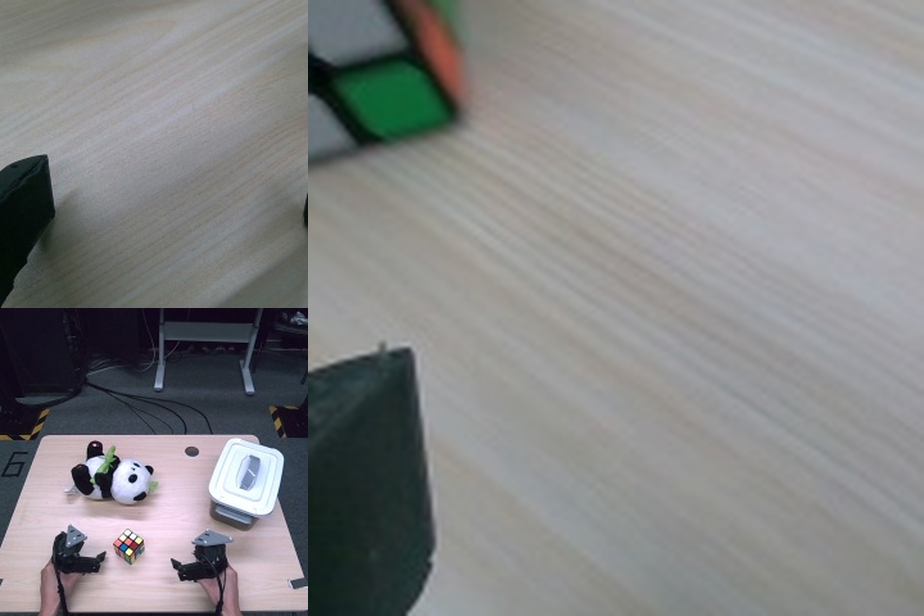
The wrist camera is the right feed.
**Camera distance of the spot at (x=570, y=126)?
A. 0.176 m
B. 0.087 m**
A. 0.176 m

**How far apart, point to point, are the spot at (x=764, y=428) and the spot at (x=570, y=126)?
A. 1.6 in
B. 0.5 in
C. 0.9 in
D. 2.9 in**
D. 2.9 in

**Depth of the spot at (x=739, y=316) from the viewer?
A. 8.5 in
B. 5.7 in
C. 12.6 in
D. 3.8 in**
B. 5.7 in

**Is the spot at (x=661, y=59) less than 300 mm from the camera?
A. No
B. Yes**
B. Yes

